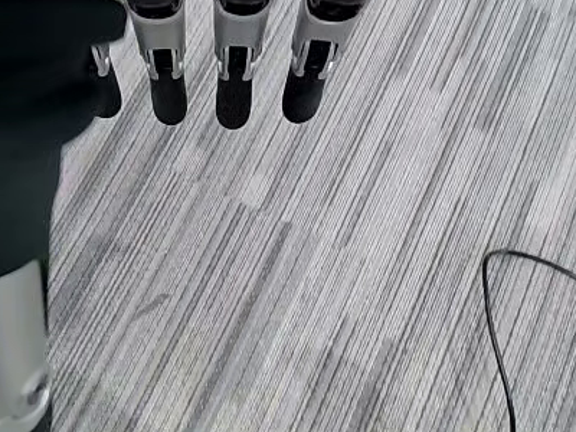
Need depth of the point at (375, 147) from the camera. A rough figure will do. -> The point at (375, 147) sits about 67 cm away.
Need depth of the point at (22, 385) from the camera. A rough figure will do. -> The point at (22, 385) sits about 7 cm away.
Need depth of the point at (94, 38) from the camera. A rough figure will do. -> The point at (94, 38) sits about 6 cm away.
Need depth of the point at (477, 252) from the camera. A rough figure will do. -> The point at (477, 252) sits about 64 cm away.
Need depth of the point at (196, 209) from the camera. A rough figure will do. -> The point at (196, 209) sits about 62 cm away.
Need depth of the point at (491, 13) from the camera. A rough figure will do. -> The point at (491, 13) sits about 75 cm away.
